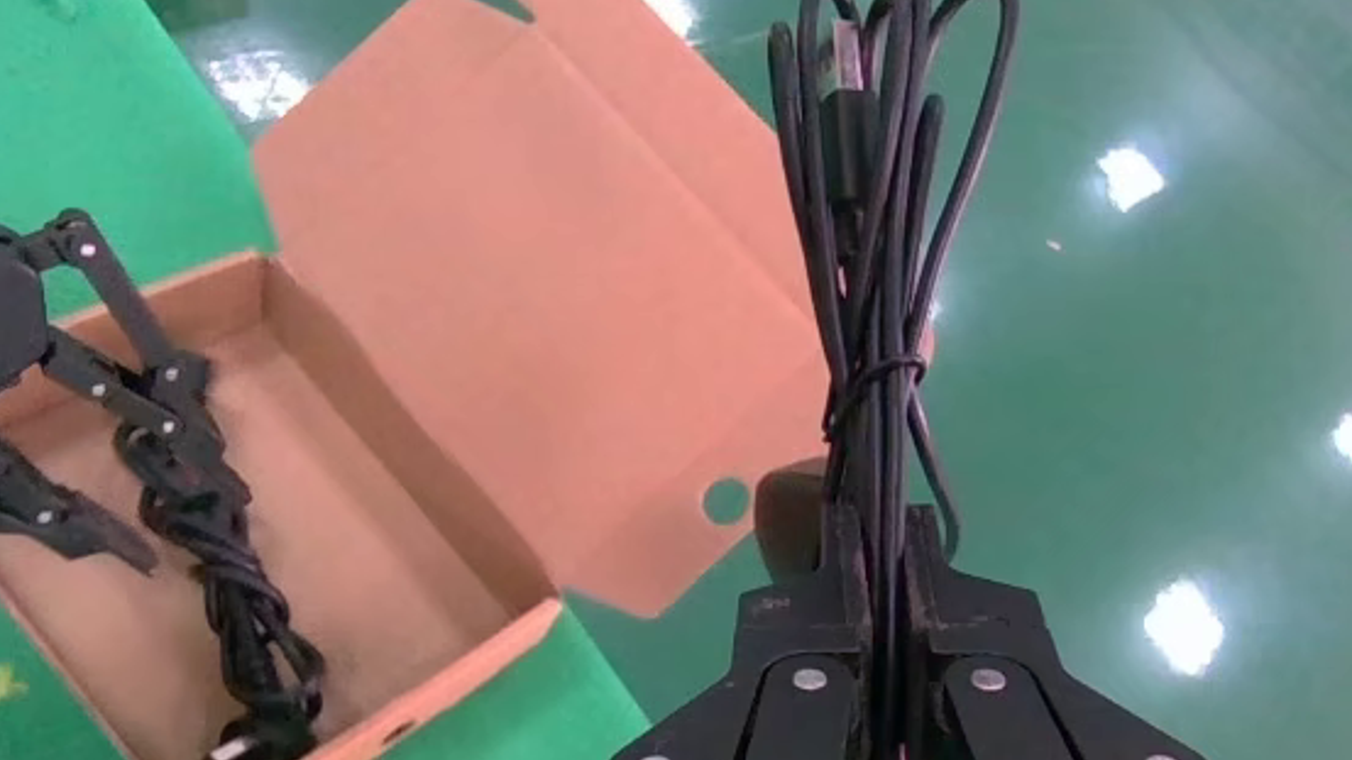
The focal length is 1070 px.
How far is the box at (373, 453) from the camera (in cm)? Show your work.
Physical size: about 40.6 cm
Opposite edges: (91, 713), (749, 110)
Size in the image = sqrt((749 - 91)^2 + (713 - 110)^2) = 893 px
Depth = focal length * physical size / size in the image = 1070 * 40.6 / 893 = 48.6 cm
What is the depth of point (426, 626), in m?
0.533
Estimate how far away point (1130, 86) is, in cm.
120.6
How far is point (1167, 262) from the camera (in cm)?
104.6
